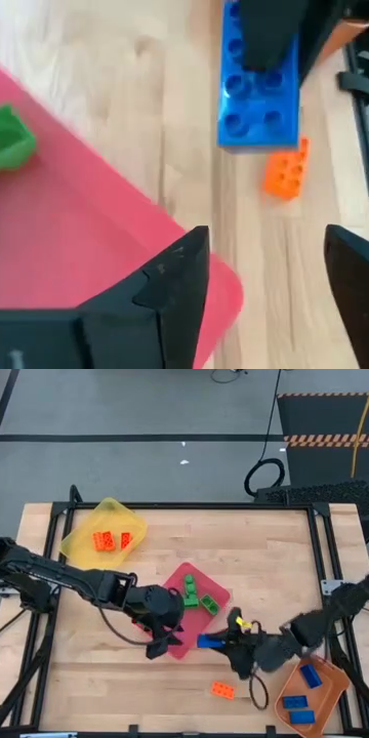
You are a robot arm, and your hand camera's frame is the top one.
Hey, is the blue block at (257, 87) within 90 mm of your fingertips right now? Yes
